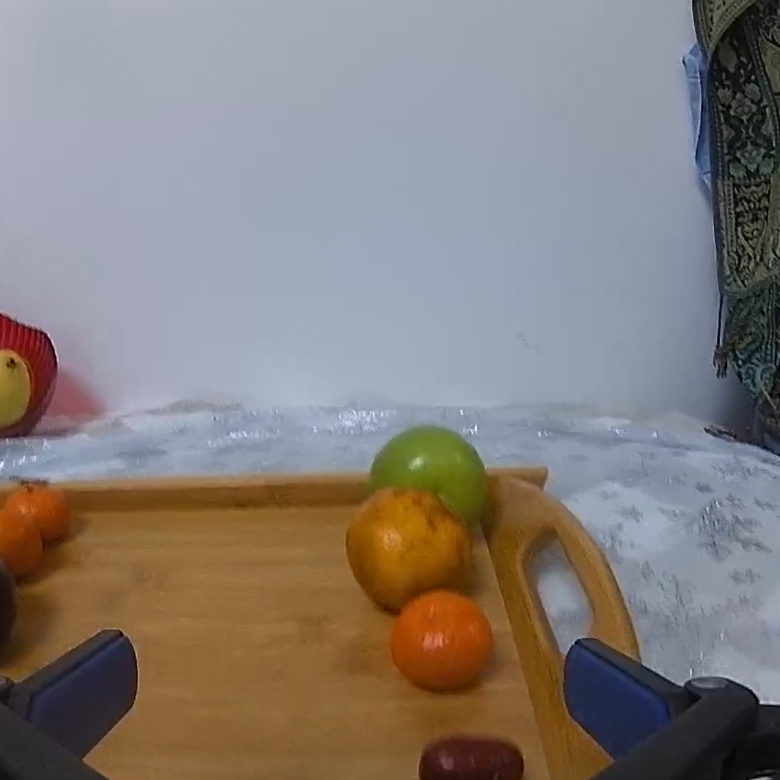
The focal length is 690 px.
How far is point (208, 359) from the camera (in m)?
0.715
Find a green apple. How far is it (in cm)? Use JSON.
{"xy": [428, 466], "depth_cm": 31.5}
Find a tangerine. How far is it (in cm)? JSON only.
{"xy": [443, 639], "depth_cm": 23.2}
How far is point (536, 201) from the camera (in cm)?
64.4
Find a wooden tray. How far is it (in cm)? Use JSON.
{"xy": [223, 622], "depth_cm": 28.7}
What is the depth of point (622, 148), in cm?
61.7
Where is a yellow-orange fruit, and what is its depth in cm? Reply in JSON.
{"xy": [407, 546], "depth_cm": 26.8}
